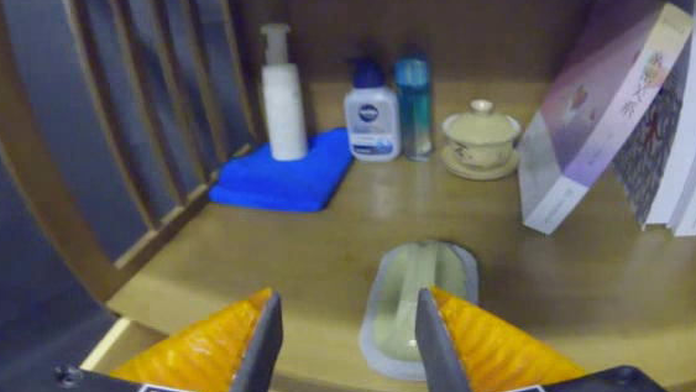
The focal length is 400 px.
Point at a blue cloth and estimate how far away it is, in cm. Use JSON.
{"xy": [262, 183], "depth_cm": 41.2}
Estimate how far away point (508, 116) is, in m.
0.443
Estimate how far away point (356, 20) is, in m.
0.440
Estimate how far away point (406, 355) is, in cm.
20.0
